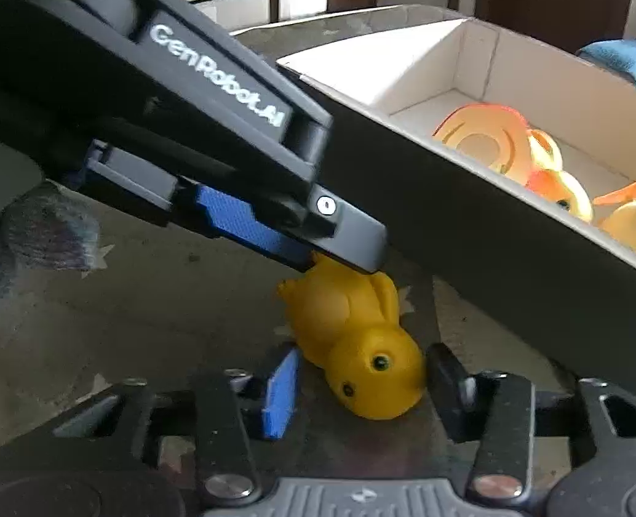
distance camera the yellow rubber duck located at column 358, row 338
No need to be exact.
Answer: about 14 cm
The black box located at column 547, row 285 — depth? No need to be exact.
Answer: about 17 cm
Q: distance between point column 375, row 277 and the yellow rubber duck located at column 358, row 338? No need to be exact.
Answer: about 4 cm
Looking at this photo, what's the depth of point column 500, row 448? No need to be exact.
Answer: about 6 cm
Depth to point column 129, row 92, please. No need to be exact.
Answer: about 8 cm
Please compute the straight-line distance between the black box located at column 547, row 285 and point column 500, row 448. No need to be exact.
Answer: about 12 cm
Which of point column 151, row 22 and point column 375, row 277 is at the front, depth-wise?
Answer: point column 151, row 22
